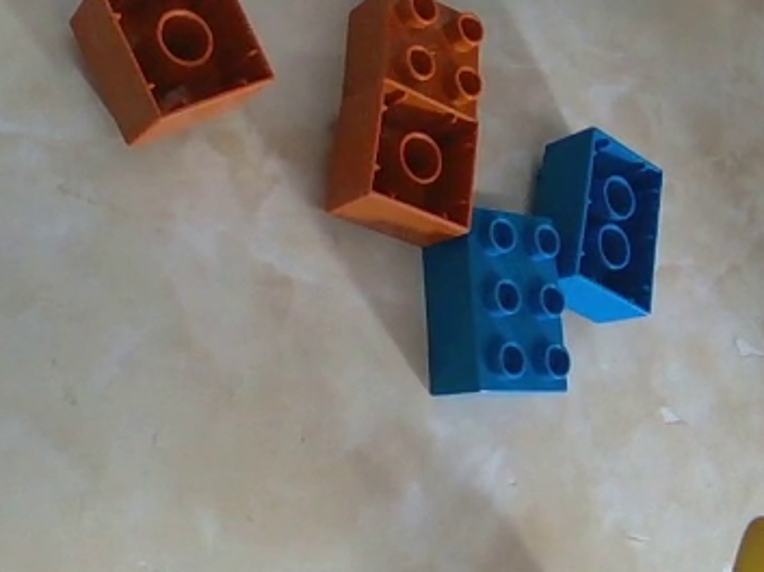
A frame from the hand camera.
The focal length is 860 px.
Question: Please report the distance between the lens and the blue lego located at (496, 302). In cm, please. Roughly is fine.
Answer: The depth is 21 cm.

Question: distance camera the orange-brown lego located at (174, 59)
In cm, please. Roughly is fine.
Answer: 18 cm.

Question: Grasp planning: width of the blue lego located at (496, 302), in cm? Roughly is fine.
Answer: Just about 4 cm.

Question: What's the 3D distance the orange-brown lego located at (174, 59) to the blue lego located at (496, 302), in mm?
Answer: About 98 mm apart.

